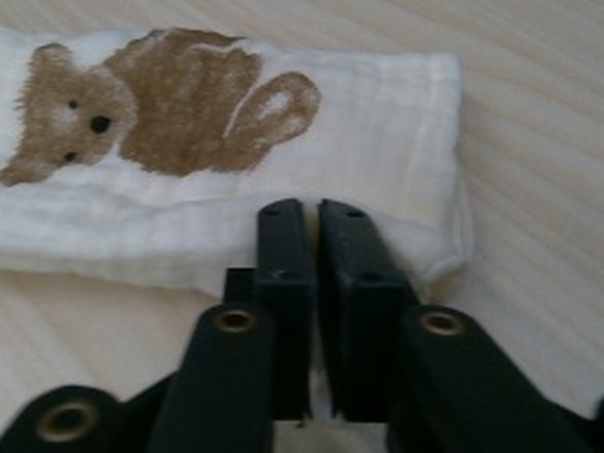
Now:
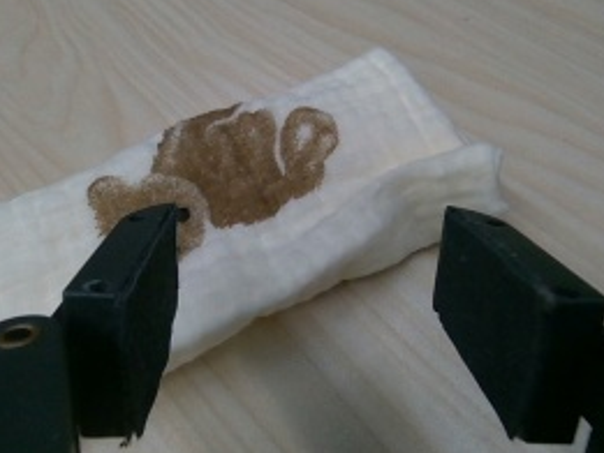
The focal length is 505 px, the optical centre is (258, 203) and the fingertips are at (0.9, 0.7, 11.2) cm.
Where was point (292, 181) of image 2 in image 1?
[226, 149]
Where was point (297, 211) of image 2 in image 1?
[203, 184]
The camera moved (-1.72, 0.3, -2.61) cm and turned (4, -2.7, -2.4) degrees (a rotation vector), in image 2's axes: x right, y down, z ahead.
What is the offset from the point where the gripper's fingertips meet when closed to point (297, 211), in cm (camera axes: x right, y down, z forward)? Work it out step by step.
In image 1: (203, 184)
Lens distortion: small
Without the rotation = (203, 184) rotated by (-4, 2.7, 2.4) degrees = (227, 217)
Parallax in x = 227 - 297 = -70 px
Pixels from centre = 227 - 258 = -31 px
Depth = (focal length * move right - pixels from centre * move ahead) / parallax = (505 * (-1.72) - (-31) * (-2.61)) / (-70) = (-868.6 - 80.91) / (-70) = -949.51 / (-70) = 13.6 cm
Right of the camera = (x - centre x) * depth / focal length = (297 - 258) * 13.6 / 505 = 1.1 cm
Down from the camera = (y - centre y) * depth / focal length = (211 - 203) * 13.6 / 505 = 0.2 cm
Offset = (right, down, depth) - fingertips = (1.1, 0.2, 13.6) - (0.9, 0.7, 11.2) = (0.2, -0.5, 2.4) cm
Between the fingers? no
